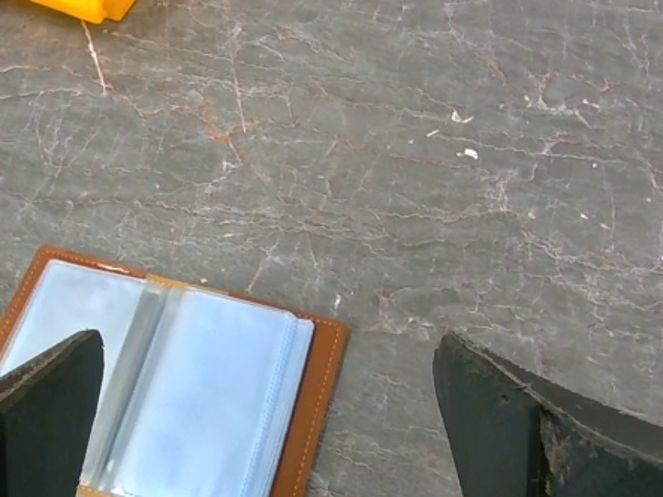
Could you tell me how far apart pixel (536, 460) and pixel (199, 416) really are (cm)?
Just about 17.5 centimeters.
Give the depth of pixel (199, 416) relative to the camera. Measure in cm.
Its depth is about 24.2 centimeters.
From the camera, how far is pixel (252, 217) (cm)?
It's about 30.0 centimeters away.
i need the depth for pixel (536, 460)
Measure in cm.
It's about 9.6 centimeters away.
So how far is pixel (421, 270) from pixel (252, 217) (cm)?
Close to 8.8 centimeters.
